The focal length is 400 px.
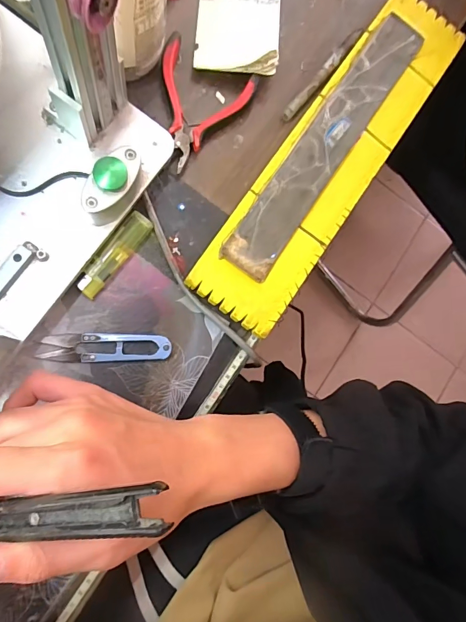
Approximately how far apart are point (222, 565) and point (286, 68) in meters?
0.471

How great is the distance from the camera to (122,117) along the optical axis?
12.69 inches

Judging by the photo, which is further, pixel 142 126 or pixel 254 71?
pixel 254 71

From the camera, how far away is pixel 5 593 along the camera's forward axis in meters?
0.268

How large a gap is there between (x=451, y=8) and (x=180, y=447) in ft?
1.564

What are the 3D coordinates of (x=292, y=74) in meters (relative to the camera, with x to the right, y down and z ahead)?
(0.051, -0.209, 0.384)

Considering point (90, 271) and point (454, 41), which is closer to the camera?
point (90, 271)

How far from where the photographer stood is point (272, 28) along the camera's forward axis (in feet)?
1.239

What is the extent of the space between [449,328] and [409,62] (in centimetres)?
103.5

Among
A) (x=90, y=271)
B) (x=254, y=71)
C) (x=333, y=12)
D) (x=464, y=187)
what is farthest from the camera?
(x=464, y=187)

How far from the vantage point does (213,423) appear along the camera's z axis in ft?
0.806

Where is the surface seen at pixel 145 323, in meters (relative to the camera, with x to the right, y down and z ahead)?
(-0.073, 0.012, 0.323)

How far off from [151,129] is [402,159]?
0.491m

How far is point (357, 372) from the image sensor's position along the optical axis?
41.59 inches

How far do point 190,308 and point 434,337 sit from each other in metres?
1.174

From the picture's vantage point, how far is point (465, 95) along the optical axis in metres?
0.573

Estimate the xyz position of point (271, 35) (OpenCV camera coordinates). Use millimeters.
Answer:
(31, -237, 377)

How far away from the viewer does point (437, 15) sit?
1.346 ft

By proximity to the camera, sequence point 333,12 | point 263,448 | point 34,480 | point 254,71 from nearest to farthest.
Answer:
point 34,480
point 263,448
point 254,71
point 333,12

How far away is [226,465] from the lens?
8.88 inches

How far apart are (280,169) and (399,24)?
0.596 feet

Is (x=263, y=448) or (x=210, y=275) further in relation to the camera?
(x=210, y=275)

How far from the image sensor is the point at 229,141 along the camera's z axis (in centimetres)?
36.6
